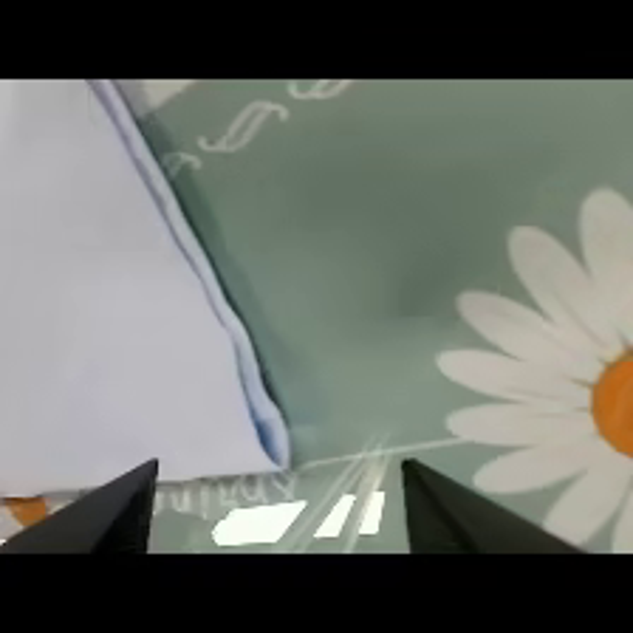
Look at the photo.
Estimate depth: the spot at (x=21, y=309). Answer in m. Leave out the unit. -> 0.293
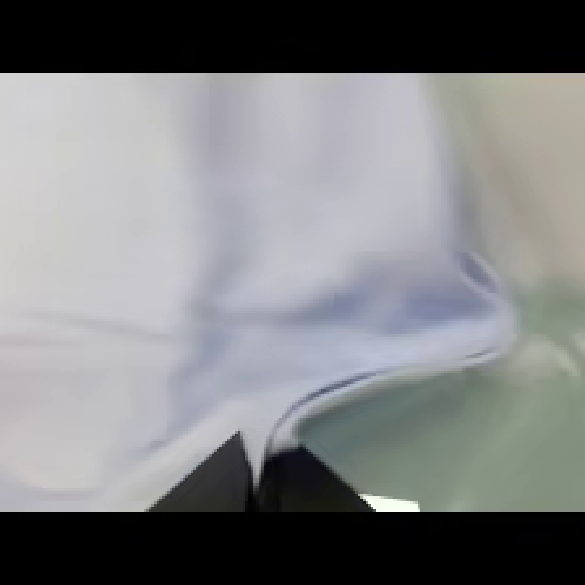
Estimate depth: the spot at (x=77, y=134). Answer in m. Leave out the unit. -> 0.256
